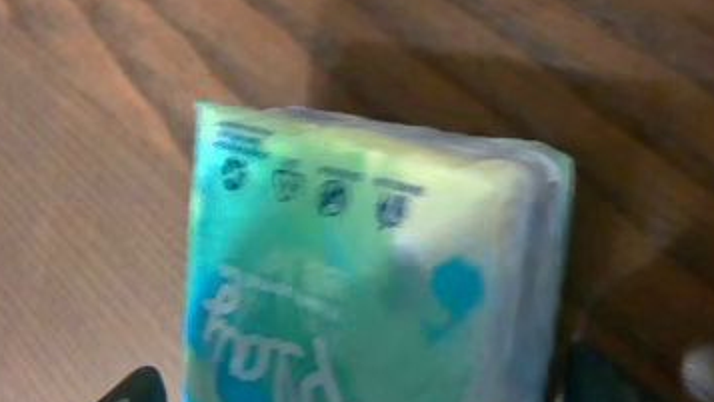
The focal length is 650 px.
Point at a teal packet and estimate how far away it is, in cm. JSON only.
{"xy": [377, 257], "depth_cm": 7.6}
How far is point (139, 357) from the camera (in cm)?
15.5
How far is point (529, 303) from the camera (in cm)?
8.1
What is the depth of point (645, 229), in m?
0.090
